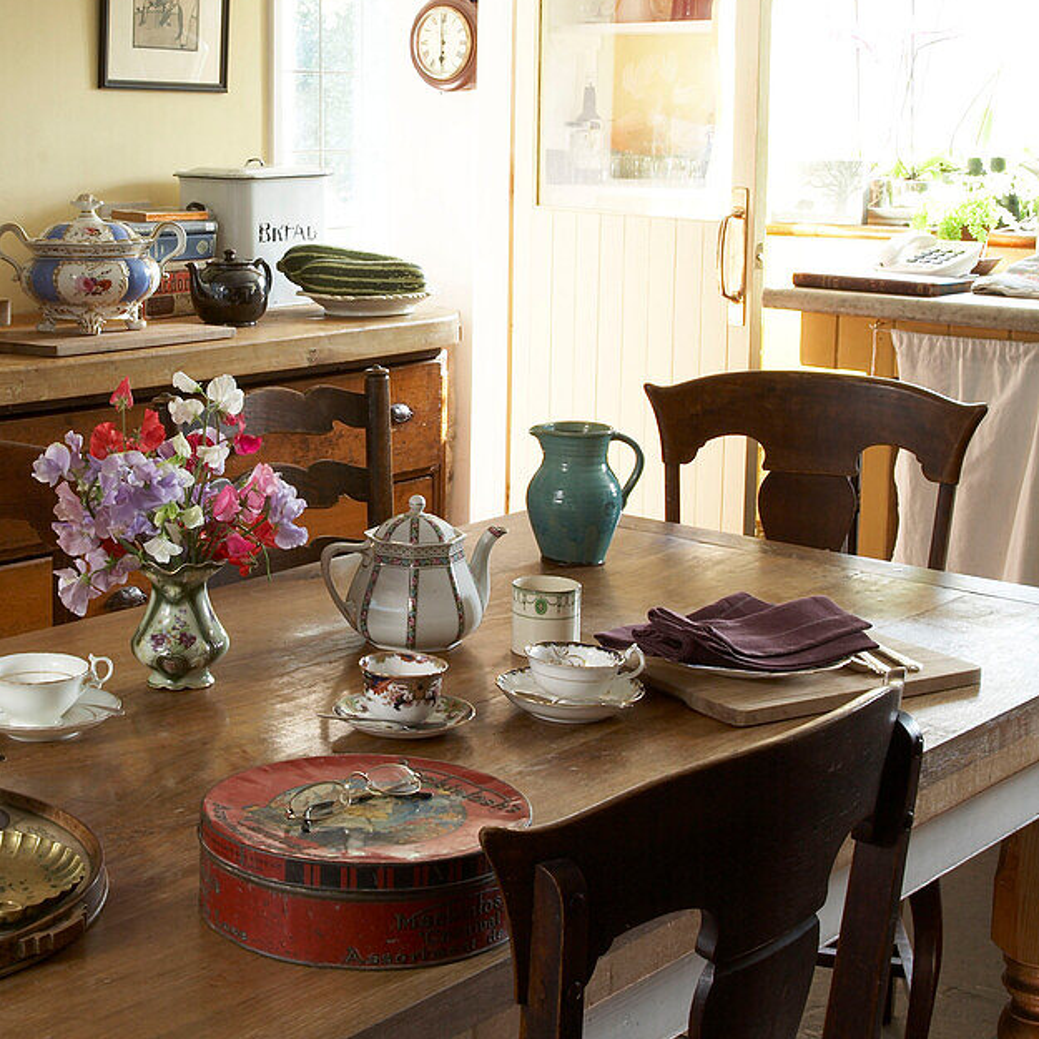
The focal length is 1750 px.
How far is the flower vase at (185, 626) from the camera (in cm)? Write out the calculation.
Edges: (183, 564), (183, 690)
True size ~ 12.4 cm
Apparent size = 690 - 564 = 126 px
Distance from the camera = focal length * true size / apparent size = 1750 * 12.4 / 126 = 172.2 cm
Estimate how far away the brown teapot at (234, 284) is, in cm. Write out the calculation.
Edges: (189, 282), (272, 282)
True size ~ 17.8 cm
Apparent size = 272 - 189 = 83 px
Distance from the camera = focal length * true size / apparent size = 1750 * 17.8 / 83 = 375.3 cm
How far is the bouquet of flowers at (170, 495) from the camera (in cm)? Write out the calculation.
Edges: (58, 574), (307, 507)
True size ~ 24.7 cm
Apparent size = sqrt((307 - 58)**2 + (574 - 507)**2) = 258 px
Distance from the camera = focal length * true size / apparent size = 1750 * 24.7 / 258 = 167.5 cm
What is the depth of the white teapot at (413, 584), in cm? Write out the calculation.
Edges: (321, 574), (490, 574)
True size ~ 17.4 cm
Apparent size = 490 - 321 = 169 px
Distance from the camera = focal length * true size / apparent size = 1750 * 17.4 / 169 = 180.2 cm
